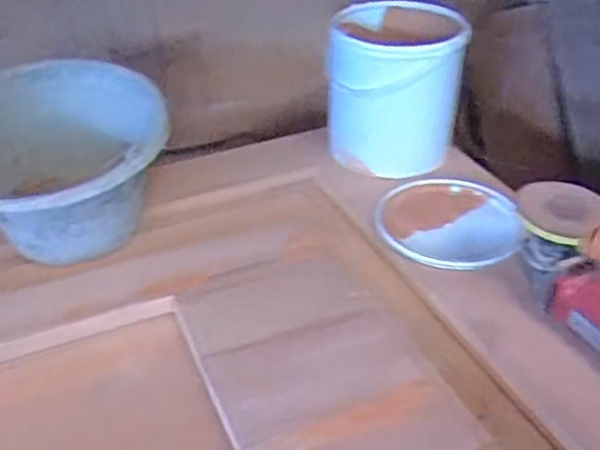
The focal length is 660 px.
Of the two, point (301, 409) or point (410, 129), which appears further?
point (410, 129)

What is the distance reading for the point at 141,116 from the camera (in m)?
0.856

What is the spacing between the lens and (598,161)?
4.966 feet

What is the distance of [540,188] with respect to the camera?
0.692m

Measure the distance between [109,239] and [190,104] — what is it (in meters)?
0.512

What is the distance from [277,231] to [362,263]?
0.118 m

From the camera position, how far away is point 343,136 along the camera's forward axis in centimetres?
92.8

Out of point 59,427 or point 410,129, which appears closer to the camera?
point 59,427

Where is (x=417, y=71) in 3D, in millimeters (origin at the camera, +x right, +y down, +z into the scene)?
(150, -196, 852)

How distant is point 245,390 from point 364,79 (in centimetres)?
45.2

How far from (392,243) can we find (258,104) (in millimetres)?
702

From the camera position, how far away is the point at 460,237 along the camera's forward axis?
2.659ft

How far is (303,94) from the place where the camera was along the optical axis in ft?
4.427

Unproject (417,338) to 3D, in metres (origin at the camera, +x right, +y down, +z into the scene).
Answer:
(0.119, 0.115, 0.677)

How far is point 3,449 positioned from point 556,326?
1.771 feet

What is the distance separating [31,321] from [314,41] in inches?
29.06

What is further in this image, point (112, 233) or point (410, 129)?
point (410, 129)

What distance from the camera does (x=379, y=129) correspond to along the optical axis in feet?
2.985

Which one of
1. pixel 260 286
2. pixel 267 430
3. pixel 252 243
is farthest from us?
pixel 252 243

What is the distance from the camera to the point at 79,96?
33.57 inches

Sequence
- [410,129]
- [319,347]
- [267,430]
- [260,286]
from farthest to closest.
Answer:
1. [410,129]
2. [260,286]
3. [319,347]
4. [267,430]

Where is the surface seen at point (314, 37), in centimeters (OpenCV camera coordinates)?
(2.6, -33.6, 118.9)

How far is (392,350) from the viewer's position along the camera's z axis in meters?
0.638
